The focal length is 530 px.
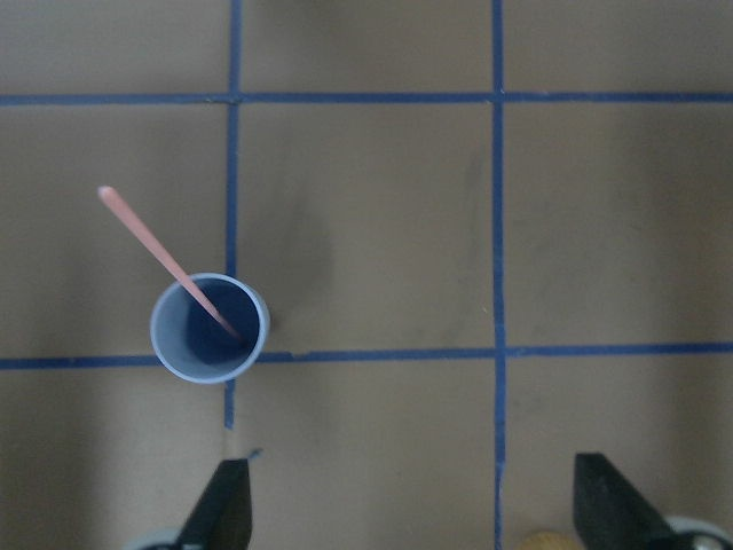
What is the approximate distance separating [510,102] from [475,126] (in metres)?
0.040

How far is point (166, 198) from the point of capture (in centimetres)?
47.8

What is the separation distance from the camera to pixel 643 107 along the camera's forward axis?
1.635 ft

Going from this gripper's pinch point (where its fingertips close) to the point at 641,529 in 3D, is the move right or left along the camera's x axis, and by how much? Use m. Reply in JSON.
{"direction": "right", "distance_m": 0.046}

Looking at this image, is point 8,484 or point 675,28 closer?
point 8,484

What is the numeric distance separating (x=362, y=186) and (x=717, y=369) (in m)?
0.376

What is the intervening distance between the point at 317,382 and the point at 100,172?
0.273 meters

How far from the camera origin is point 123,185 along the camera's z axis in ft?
1.565

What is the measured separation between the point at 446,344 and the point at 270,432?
178 mm

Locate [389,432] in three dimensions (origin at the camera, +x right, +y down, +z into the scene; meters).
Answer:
(0.015, 0.147, 0.482)

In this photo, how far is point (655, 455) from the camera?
0.492 meters

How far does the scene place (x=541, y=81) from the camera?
495 millimetres

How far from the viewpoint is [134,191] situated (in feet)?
1.566

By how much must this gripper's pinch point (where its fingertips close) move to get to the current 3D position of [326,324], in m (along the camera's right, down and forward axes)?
(-0.053, -0.011, 0.322)

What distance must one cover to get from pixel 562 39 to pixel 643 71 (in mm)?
82

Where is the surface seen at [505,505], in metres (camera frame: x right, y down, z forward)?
(0.121, 0.215, 0.485)

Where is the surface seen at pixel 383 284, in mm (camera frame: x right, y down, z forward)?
(9, 12, 485)

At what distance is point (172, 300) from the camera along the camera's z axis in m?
0.388

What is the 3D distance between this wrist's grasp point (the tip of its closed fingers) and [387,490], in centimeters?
35.1

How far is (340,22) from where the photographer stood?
48.9 centimetres

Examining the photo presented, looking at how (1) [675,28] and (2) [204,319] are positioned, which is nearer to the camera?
(2) [204,319]

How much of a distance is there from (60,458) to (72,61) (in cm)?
35.8

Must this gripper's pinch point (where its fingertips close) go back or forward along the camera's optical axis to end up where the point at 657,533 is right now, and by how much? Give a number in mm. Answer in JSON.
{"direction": "back", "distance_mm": 50}

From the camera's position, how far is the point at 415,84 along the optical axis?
1.608 feet
